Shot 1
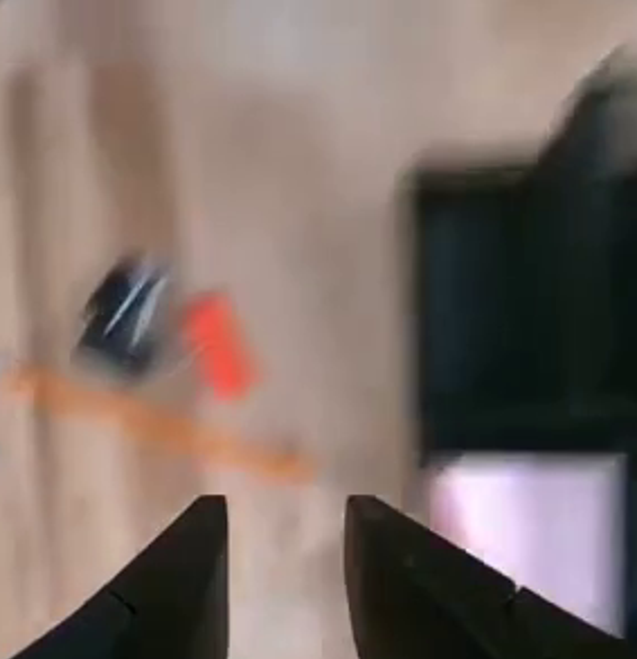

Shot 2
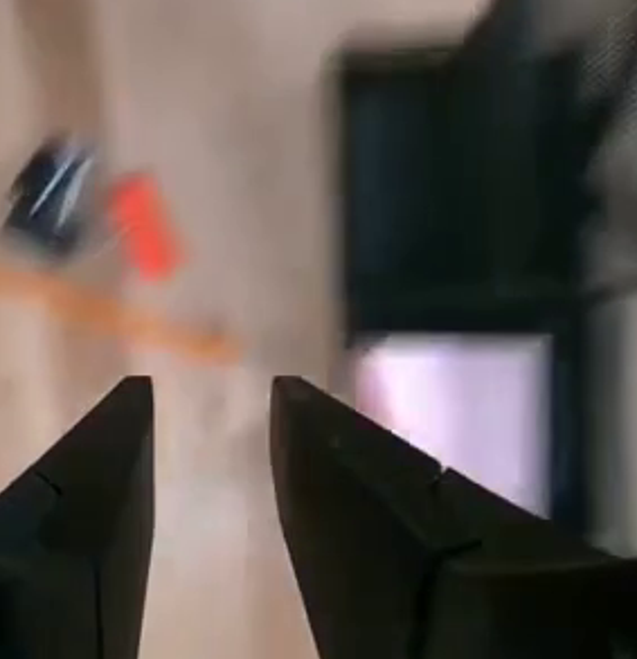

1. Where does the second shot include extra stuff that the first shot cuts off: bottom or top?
bottom
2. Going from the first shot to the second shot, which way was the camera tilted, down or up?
down
